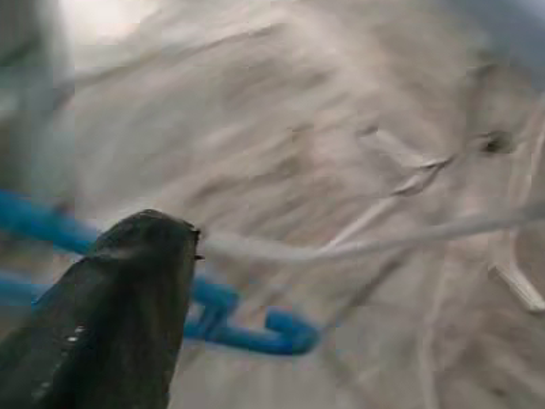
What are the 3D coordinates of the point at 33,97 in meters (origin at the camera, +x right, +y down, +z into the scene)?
(-0.361, -0.163, 0.884)

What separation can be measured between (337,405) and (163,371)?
0.912 meters

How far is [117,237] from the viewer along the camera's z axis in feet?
0.272

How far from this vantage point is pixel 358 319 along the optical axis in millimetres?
1043

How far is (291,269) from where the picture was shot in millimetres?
1061

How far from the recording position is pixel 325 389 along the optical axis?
3.082ft

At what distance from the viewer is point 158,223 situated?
9.2cm

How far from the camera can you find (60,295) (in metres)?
0.069

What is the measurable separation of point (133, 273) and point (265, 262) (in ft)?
3.222

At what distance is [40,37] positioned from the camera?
0.891 meters

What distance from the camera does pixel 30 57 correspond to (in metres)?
0.888

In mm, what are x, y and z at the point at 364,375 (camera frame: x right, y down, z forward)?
(167, 310, 976)

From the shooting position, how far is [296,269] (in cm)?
106.4

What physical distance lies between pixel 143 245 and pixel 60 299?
1.6 cm

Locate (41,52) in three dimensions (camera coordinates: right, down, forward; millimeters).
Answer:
(-353, -235, 894)
